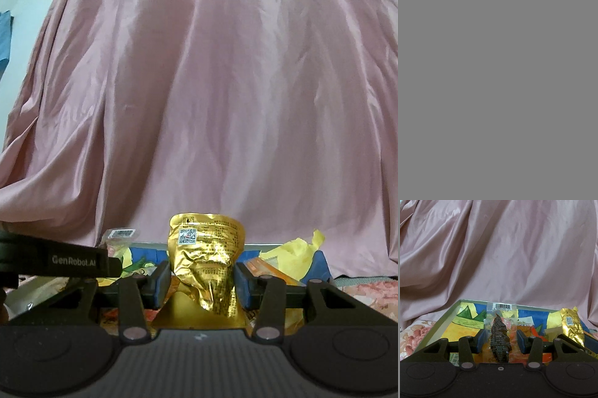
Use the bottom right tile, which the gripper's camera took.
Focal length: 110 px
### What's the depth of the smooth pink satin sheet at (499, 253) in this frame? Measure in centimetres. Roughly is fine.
It's about 37 centimetres away.

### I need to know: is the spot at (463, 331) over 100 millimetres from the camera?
yes

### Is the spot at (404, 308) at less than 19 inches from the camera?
yes

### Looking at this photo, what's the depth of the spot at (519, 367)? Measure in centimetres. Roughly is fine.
Maybe 6 centimetres.

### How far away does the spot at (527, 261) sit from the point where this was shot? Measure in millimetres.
The camera is 351 millimetres from the spot at (527, 261).

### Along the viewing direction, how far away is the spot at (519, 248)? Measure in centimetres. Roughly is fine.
Maybe 35 centimetres.

